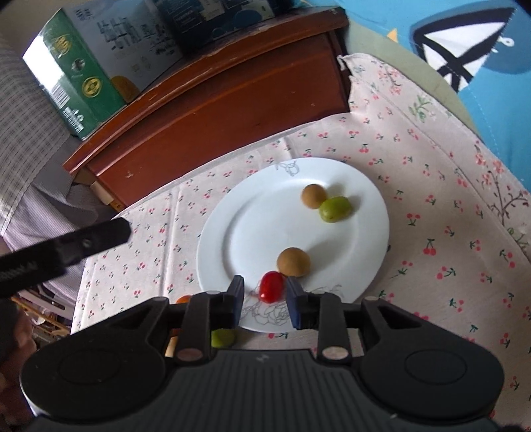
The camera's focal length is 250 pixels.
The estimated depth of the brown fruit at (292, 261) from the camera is 20.4 centimeters.
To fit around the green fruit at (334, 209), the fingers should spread 3.1 centimeters.
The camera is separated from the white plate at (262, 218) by 27.8 centimeters.
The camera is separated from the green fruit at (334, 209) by 22.2 centimeters.
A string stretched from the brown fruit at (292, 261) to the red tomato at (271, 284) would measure 2.6 centimeters.
